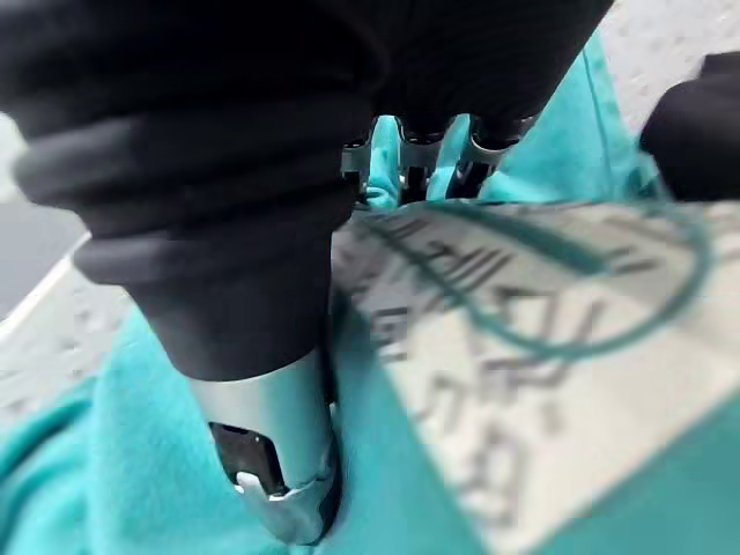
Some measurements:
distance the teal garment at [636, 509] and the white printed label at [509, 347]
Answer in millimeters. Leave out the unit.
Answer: 25
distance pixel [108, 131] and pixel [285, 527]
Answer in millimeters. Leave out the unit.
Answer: 80
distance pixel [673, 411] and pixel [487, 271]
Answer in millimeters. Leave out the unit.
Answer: 35
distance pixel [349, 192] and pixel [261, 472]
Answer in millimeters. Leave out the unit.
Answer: 55
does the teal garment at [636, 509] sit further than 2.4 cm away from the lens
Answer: yes
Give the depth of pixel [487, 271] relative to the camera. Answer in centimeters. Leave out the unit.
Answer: 7
